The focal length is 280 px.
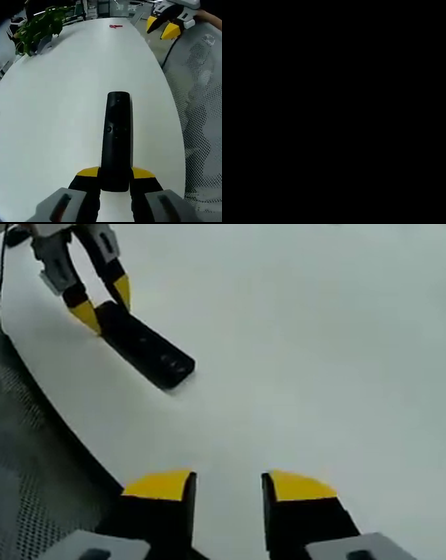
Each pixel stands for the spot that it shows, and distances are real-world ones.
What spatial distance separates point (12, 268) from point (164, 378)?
0.460 m

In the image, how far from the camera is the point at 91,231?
23.0 centimetres

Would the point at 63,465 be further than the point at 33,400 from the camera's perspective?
No

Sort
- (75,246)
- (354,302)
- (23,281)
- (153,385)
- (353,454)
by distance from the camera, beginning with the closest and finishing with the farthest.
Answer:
(353,454) < (153,385) < (354,302) < (23,281) < (75,246)

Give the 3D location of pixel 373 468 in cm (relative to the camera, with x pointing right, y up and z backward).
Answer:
(13.6, -7.6, -22.4)

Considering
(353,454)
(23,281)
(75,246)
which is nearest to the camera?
(353,454)

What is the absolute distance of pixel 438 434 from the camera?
0.768 feet

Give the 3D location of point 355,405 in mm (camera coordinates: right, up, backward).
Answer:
(133, -17, -258)

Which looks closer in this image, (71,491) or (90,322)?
(71,491)

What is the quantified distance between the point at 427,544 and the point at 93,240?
0.452 metres

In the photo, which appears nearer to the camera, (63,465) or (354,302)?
(63,465)

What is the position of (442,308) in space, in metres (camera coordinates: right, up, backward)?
(0.364, 0.120, -0.336)

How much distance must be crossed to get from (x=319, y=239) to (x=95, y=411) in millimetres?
456

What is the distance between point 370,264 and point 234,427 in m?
0.372

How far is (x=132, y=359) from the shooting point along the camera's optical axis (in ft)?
0.937

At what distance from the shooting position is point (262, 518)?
208 millimetres

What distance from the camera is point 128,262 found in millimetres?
386

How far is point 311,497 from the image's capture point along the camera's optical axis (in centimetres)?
9.0

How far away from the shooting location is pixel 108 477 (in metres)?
0.225

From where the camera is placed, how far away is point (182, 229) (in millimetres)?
442

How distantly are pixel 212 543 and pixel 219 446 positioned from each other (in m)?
0.086

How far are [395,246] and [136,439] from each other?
23.01 inches

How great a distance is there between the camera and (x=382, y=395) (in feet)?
0.860
